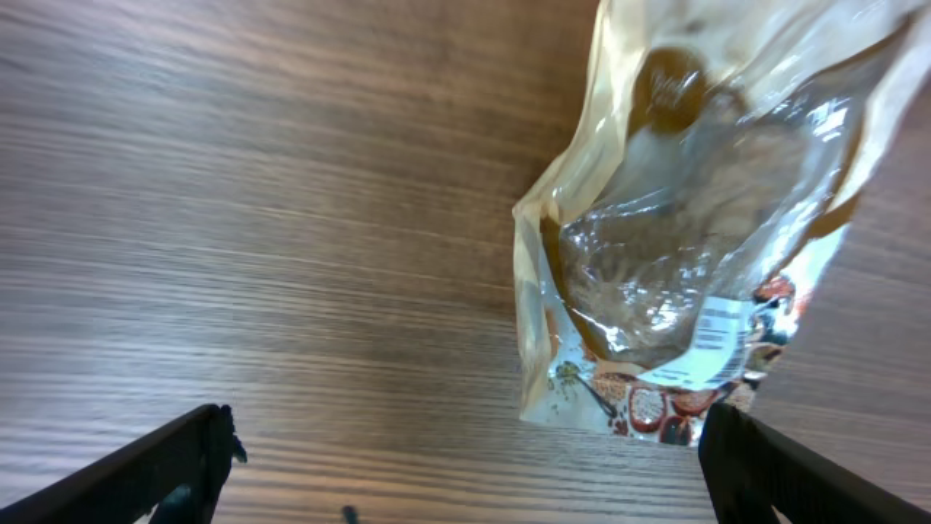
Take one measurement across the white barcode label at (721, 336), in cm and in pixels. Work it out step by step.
Actual span ≈ 3.8 cm
Opposite edges: (678, 387), (750, 304)
Span in the image = √((750 - 678)² + (387 - 304)²) = 110 px
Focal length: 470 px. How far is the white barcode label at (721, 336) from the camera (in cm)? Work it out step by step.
Distance = focal length · actual span / span in the image = 470 · 3.8 / 110 = 16.2 cm
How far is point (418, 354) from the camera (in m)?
0.172
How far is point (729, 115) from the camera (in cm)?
14.4
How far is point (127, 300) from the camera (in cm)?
14.8
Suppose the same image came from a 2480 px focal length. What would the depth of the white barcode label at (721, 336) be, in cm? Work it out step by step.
Distance = focal length · actual span / span in the image = 2480 · 3.8 / 110 = 85.7 cm
